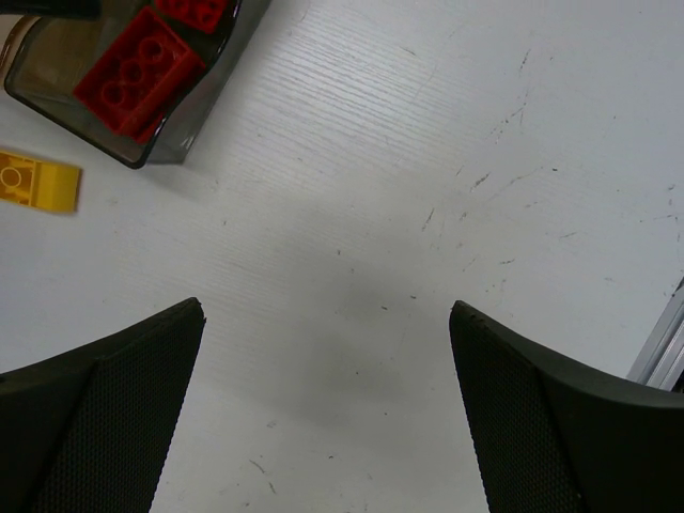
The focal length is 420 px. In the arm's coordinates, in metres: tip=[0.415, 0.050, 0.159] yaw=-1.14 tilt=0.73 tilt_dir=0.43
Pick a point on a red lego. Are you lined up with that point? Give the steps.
Red lego: at (148, 66)
Going straight down, the gripper lands at: (333, 253)
Error right in the picture ≈ -0.102 m
Error up in the picture ≈ 0.109 m
Picture right, in the arm's axes = (cos(yaw), sin(yaw)) = (cos(-1.14), sin(-1.14)) = (0.418, -0.909)
Picture up, in the arm's axes = (-sin(yaw), cos(yaw)) = (0.909, 0.418)
Move = error right · picture right + error up · picture up = -0.102 · (0.418, -0.909) + 0.109 · (0.909, 0.418) = (0.056, 0.138) m
Goal = tip + move = (0.415, 0.050) + (0.056, 0.138) = (0.471, 0.188) m
Distance to move = √(0.056² + 0.138²) = 0.149 m
Lined up (within 0.02 m)? 0.149 ≥ 0.02, so no
